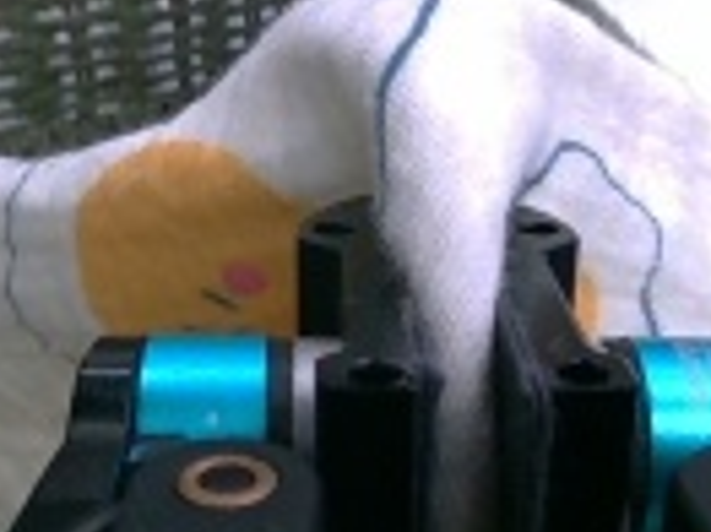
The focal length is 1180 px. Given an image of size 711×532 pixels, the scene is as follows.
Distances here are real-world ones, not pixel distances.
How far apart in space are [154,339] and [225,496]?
21 mm

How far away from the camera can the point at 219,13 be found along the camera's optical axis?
1.217 feet

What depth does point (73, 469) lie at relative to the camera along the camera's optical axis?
0.077 metres

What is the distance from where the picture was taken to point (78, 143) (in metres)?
0.377

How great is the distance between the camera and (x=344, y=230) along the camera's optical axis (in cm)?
10.1

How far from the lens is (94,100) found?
0.373 meters

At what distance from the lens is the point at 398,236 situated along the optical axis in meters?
0.097

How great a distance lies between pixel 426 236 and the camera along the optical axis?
95 millimetres

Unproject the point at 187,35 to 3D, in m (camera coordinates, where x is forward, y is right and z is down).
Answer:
(0.371, -0.054, -0.073)

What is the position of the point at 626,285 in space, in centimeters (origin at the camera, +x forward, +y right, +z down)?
(13.2, 3.0, 0.2)

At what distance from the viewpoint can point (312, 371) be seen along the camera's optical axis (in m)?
0.084

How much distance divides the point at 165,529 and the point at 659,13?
427 millimetres

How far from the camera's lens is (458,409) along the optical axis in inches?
3.56

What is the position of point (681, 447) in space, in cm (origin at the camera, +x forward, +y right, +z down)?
(8.0, 2.2, 1.2)
